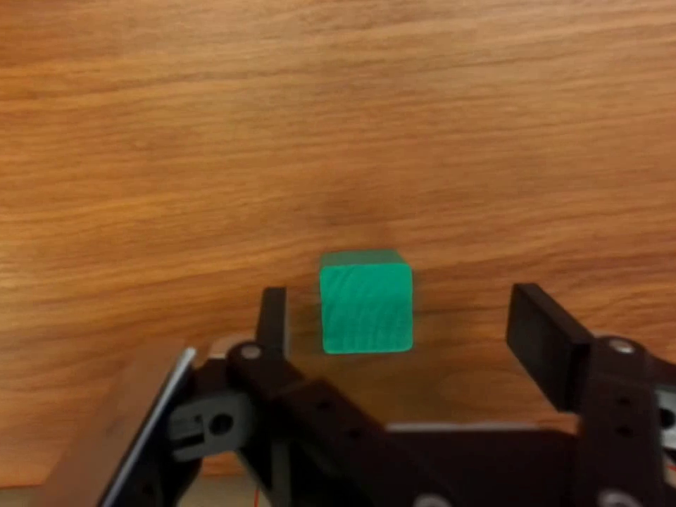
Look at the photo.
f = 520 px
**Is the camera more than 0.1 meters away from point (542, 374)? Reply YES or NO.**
YES

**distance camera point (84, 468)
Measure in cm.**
8.2 centimeters

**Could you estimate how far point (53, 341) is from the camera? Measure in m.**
0.206 meters

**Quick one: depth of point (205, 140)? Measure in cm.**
19.1 centimeters

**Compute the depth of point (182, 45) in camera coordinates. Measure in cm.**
18.5 centimeters

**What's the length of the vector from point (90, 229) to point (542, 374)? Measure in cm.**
16.6 centimeters

